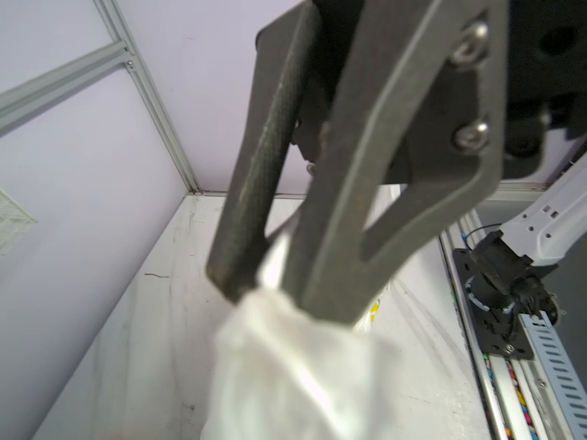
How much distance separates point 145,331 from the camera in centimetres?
50.0

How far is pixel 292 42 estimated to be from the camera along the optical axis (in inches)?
2.68

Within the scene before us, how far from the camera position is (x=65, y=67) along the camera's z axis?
41.2cm

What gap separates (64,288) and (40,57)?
15.23 inches

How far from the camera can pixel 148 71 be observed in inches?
23.16

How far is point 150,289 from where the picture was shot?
565mm

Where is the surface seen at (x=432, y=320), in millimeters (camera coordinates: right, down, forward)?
(255, 173, 471)

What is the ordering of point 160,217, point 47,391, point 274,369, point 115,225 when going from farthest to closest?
point 160,217, point 115,225, point 47,391, point 274,369

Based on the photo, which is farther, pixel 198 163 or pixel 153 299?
pixel 198 163

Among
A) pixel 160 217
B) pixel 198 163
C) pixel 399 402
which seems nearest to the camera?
pixel 399 402

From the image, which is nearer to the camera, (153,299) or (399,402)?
(399,402)

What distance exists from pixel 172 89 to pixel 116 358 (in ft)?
1.92

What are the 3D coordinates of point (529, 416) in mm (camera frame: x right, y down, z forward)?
(341, 265, 378)

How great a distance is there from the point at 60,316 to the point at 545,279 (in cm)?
93.4

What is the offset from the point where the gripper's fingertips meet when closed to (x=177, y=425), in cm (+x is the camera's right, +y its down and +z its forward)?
(-18.3, 26.1, 29.9)

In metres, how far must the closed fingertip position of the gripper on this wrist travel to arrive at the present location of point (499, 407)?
0.48

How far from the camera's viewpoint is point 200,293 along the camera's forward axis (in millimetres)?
548

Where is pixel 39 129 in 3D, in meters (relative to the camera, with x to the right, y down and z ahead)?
(-0.439, -0.145, 0.402)

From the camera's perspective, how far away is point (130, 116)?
1.913 feet

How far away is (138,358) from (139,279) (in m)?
0.18

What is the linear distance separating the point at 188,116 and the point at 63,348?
0.56 meters

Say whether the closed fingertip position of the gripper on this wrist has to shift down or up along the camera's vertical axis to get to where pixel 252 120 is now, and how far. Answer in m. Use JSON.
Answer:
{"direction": "up", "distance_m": 0.076}

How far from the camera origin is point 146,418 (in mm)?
403

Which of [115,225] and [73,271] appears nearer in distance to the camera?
[73,271]

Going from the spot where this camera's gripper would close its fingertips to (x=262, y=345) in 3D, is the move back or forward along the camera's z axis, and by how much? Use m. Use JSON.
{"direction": "back", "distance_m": 0.045}

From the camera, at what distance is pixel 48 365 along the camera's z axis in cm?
43.6

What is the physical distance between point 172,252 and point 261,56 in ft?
2.12
